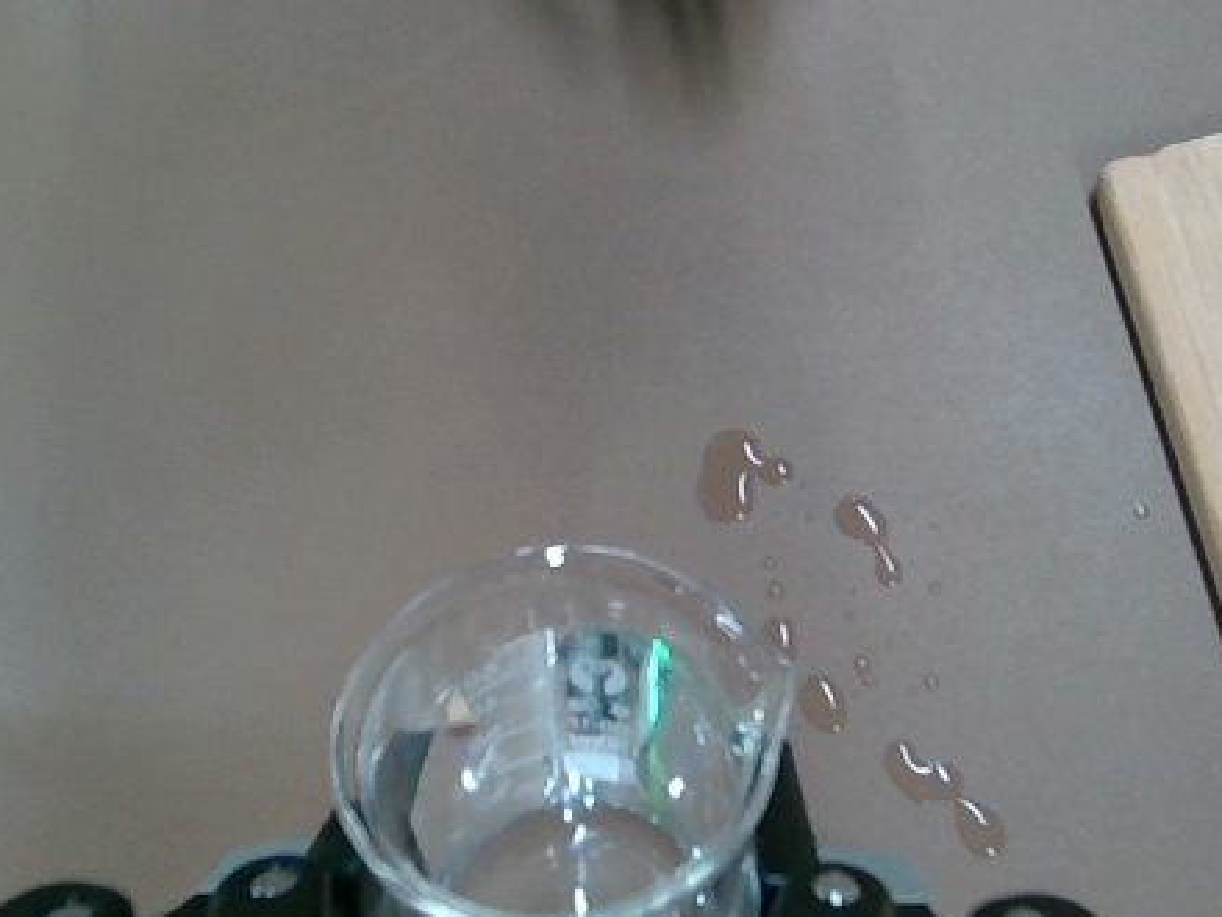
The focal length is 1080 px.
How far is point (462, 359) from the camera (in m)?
0.36
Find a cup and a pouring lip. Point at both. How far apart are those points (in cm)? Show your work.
Cup: pixel (556, 734), depth ≈ 16.8 cm
Pouring lip: pixel (359, 718), depth ≈ 14.6 cm
Gap across the image ≈ 2.6 cm
Depth gap = 16.8 - 14.6 = 2.2 cm
Straight-line distance = sqrt(gap across the image^2 + depth gap^2) = sqrt(2.6^2 + 2.2^2) = 3.4 cm
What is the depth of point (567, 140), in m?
0.38
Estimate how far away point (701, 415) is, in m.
0.34
